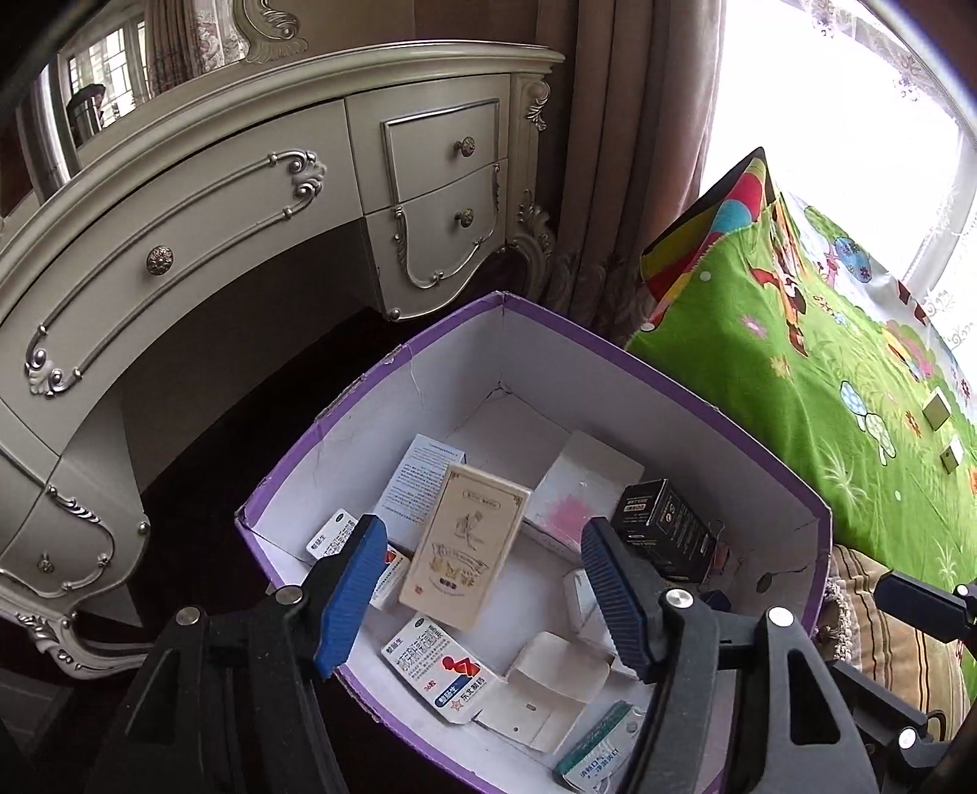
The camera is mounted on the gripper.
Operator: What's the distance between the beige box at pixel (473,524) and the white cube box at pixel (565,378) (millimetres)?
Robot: Straight line: 133 mm.
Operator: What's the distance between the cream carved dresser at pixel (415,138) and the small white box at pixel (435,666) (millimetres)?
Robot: Straight line: 490 mm.
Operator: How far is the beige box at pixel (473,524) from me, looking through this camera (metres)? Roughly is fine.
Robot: Around 0.24 m.
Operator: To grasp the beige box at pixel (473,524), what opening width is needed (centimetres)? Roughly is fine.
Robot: I'd say 5 cm.
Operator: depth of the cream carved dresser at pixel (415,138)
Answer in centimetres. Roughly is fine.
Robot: The depth is 33 cm.
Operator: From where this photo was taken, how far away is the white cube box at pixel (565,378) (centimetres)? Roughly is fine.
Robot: That's 29 cm.
